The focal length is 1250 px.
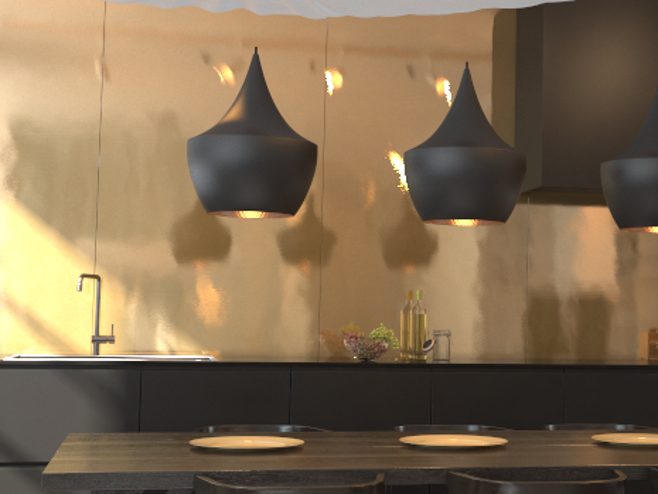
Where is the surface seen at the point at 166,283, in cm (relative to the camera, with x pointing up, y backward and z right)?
(-18, -617, -77)

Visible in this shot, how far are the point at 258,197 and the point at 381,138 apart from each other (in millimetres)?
2541

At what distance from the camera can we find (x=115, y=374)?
542 cm

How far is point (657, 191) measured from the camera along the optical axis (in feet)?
13.3

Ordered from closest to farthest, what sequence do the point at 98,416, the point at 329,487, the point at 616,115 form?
the point at 329,487 < the point at 98,416 < the point at 616,115

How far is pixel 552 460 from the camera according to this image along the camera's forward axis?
144 inches

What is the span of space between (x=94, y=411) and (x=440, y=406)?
4.88 ft

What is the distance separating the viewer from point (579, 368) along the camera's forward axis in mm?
5723

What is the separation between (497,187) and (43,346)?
289 cm

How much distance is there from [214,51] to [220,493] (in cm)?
344

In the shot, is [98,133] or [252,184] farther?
[98,133]

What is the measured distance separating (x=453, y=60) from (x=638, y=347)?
1.80 m

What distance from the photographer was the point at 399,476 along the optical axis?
11.4 feet

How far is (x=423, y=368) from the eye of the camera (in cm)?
563

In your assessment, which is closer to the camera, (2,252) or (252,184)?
(252,184)

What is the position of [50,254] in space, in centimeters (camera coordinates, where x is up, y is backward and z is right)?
(-3, -610, -130)

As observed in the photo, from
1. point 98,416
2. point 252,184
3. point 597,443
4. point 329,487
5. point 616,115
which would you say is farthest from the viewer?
point 616,115

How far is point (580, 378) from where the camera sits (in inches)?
225

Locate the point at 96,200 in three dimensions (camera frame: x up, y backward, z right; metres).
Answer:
(0.22, -6.15, -1.09)

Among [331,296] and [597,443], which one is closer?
[597,443]

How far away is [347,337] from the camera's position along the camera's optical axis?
579 centimetres

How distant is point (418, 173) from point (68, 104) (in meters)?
2.64

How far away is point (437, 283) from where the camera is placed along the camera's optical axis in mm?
6348
